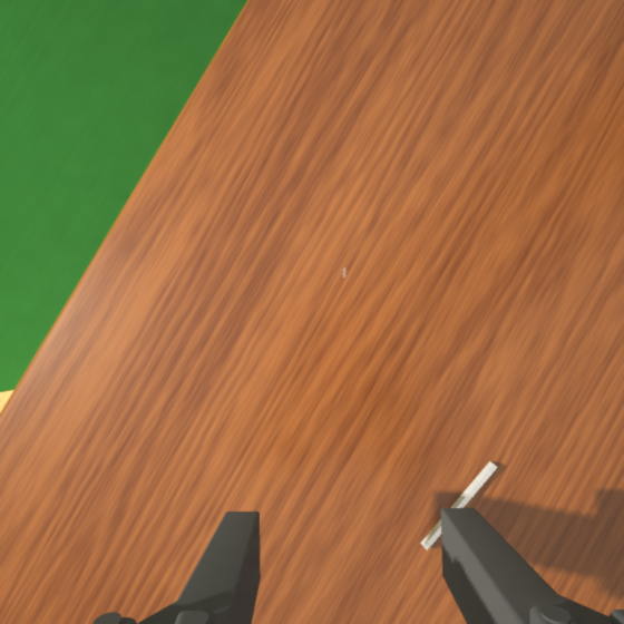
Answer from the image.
Estimate how far from the lens point (464, 305) is. I need it in centimetres. Leave out the unit.
Answer: 17.4
Estimate the distance between the camera and point (489, 455). I need it in centimetres. Leave out the unit.
Answer: 17.1
is point (620, 509) further away than 30 cm from cam
Answer: No
please estimate depth for point (213, 113)
I need it in centimetres. Leave out the unit.
Answer: 18.0
For this image, determine the depth of point (368, 145). I need it in centimetres. Leave out the unit.
Answer: 17.8
How far is point (305, 185) located from point (620, 509)? I need it in centimetres. Leave out the unit.
Answer: 17.4
Distance from point (213, 113) to point (260, 347)? I need it in centimetres. Leave out the unit.
Answer: 9.7
